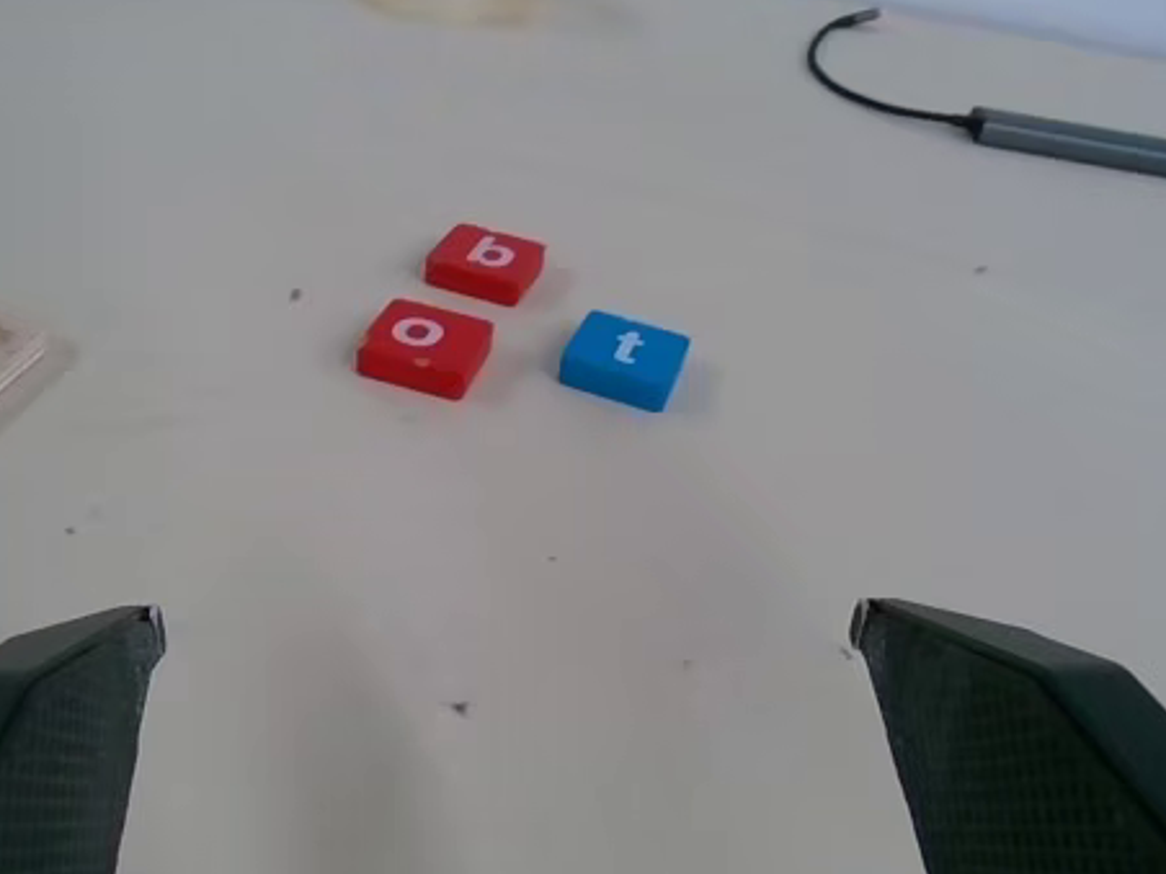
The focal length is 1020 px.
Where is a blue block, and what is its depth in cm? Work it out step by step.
Position in the image: (622, 359)
Opposite edges: (569, 343), (678, 376)
Apparent span = sqrt((678 - 569)**2 + (376 - 343)**2) = 114 px
Real span ~ 3.1 cm
Distance from the camera = focal length * real span / apparent span = 1020 * 3.1 / 114 = 27.7 cm
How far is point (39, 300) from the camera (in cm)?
29.9
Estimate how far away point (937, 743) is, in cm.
8.9
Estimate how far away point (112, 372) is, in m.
0.274
